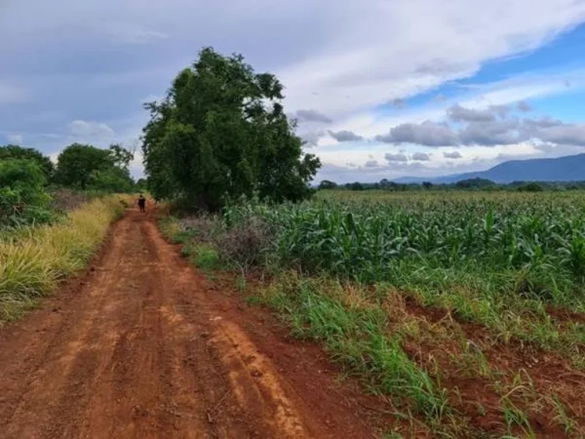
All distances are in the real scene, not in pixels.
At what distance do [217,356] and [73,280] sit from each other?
529cm

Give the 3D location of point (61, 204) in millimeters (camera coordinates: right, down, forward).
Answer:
(-9992, -630, 19828)

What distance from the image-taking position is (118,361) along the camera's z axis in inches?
187

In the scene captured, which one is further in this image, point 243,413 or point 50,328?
point 50,328

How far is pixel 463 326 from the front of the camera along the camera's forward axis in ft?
17.9

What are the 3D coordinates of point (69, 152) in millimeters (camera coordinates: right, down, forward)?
(-27007, -8078, 55656)

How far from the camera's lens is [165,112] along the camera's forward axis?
28625mm

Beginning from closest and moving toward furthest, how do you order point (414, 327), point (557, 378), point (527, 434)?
point (527, 434) < point (557, 378) < point (414, 327)

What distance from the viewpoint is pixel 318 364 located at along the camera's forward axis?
472 cm

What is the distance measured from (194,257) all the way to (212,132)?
11011 mm

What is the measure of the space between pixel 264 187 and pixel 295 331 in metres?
19.2

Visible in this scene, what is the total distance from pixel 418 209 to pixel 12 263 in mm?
10218

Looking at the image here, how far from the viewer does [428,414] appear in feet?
11.8

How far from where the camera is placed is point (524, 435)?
129 inches

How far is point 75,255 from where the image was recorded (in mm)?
10562

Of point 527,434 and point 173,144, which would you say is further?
point 173,144

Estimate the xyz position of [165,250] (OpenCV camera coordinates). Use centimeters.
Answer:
(-379, 92, 1373)

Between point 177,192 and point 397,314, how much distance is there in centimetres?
2177

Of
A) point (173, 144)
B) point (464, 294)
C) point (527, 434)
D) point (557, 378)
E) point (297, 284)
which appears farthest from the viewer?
point (173, 144)

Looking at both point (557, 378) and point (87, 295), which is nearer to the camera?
point (557, 378)

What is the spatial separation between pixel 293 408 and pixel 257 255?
239 inches

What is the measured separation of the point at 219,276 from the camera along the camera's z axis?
30.9ft

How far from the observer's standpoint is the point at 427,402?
3.71m
